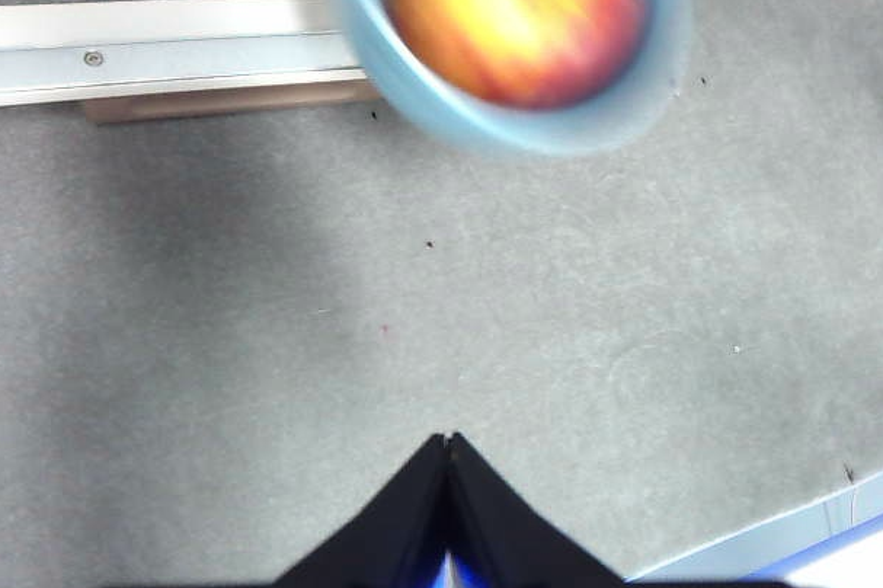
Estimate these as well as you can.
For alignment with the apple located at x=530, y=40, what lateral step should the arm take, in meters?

I'd say 0.030 m to the right.

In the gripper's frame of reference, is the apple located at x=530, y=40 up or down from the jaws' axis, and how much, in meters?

In gripper coordinates, the vertical correction needed to align with the apple located at x=530, y=40 is 0.083 m up.

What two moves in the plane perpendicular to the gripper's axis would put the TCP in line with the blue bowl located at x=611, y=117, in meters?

It's 0.064 m to the right and 0.056 m up.

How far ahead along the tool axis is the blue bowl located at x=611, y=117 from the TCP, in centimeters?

Looks like 15.3 cm.

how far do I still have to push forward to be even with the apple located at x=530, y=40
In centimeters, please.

About 14.3 cm along the axis.

